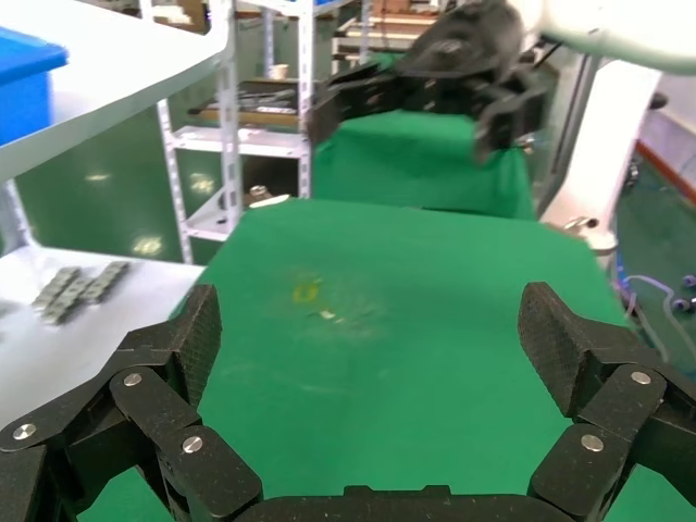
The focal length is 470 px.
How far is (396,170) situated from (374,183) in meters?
0.069

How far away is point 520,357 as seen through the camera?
1.816 feet

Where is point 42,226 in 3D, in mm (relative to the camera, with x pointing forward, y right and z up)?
(2173, -1435, 161)

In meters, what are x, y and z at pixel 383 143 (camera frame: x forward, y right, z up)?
(1.238, 0.091, 0.306)

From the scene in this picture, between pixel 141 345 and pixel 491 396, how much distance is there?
450 millimetres

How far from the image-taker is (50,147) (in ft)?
1.226

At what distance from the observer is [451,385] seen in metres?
0.511

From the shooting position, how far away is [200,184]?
100.29 inches

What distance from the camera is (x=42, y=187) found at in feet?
8.173

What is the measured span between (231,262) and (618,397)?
623 millimetres

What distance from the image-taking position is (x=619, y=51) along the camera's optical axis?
52.2cm

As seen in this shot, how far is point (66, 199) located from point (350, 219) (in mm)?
2164

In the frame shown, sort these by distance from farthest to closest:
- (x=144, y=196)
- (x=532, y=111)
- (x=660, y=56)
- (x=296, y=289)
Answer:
(x=144, y=196) > (x=296, y=289) > (x=660, y=56) > (x=532, y=111)

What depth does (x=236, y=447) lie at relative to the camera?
430mm

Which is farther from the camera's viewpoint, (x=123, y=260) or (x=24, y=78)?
(x=123, y=260)

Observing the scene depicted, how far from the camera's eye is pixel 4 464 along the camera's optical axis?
3.24 inches

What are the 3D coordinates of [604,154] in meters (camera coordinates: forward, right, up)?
(1.499, 0.801, 0.332)

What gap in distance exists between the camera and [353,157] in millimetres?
1258

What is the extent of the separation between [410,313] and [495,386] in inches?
5.51

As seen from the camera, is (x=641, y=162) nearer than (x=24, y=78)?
No

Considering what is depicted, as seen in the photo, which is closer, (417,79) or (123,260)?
(417,79)

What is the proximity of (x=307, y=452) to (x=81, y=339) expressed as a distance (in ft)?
1.425

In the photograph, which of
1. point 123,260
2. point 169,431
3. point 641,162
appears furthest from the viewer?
point 641,162
